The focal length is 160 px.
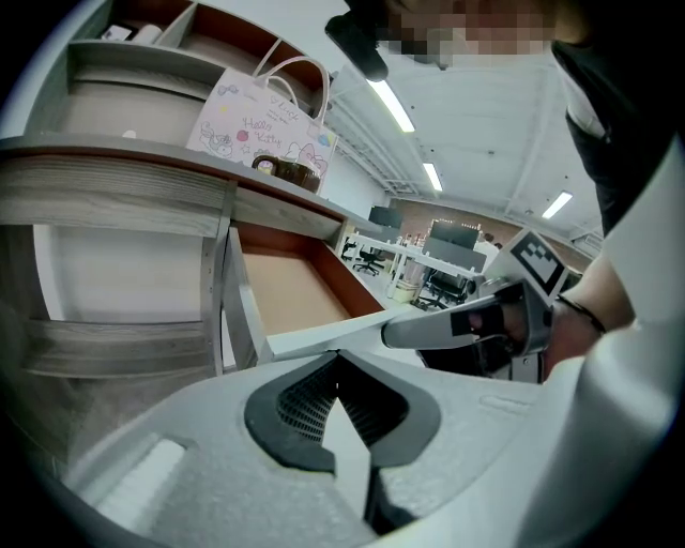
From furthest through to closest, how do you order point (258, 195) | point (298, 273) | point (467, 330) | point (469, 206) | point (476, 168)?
point (469, 206) → point (476, 168) → point (298, 273) → point (258, 195) → point (467, 330)

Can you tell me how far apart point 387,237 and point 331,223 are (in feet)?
7.539

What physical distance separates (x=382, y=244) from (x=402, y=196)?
11.536 feet

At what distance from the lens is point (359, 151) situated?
338.5cm

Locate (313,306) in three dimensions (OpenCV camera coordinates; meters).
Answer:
(-0.042, 0.050, 0.237)

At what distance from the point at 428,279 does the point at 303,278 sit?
2.505 meters

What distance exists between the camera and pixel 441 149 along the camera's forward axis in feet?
7.682

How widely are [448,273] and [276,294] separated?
7.170 feet

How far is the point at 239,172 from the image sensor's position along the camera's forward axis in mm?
131

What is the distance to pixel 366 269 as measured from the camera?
4031 mm

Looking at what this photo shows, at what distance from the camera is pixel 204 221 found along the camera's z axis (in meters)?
0.153

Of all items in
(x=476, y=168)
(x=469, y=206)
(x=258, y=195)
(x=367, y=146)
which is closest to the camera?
(x=258, y=195)

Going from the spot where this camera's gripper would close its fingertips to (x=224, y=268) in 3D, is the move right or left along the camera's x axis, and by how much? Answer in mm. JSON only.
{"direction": "left", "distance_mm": 160}

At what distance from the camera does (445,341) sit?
11.2 centimetres

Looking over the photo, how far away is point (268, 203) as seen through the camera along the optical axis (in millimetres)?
211

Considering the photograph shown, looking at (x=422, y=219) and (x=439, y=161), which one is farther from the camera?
(x=422, y=219)

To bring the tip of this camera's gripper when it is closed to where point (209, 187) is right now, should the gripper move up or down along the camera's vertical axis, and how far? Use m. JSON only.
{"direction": "up", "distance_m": 0.151}

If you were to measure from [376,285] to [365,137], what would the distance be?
9.567ft

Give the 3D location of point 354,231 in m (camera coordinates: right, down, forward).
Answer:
(0.252, -0.752, 2.830)

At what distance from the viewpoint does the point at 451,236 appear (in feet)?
6.075

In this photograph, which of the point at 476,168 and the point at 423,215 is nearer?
the point at 476,168

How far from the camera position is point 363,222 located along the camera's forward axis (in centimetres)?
29.9

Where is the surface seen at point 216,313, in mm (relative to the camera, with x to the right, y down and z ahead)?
(-181, 58, 198)

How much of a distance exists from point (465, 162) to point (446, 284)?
2.541m

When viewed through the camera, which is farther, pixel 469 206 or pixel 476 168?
pixel 469 206

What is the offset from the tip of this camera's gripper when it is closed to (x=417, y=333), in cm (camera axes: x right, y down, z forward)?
(5.7, -0.3, 1.4)

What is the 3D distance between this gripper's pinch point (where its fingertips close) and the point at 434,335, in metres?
0.070
